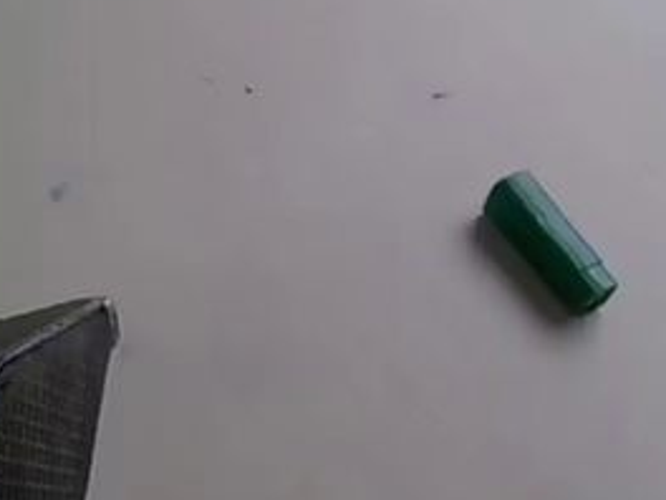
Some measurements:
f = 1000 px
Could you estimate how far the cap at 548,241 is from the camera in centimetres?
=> 20.7 cm
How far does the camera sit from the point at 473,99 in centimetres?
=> 23.8 cm
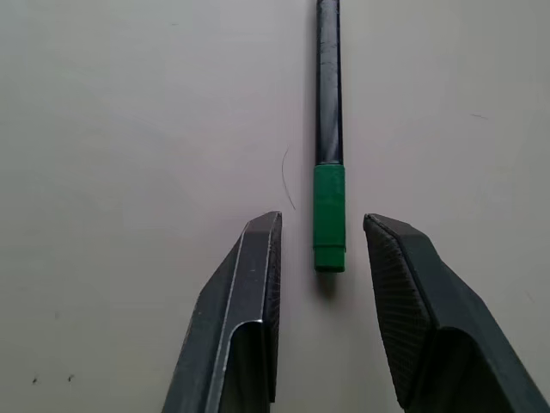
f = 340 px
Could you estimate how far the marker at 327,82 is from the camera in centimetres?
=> 11.1 cm
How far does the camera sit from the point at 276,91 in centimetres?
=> 11.9 cm
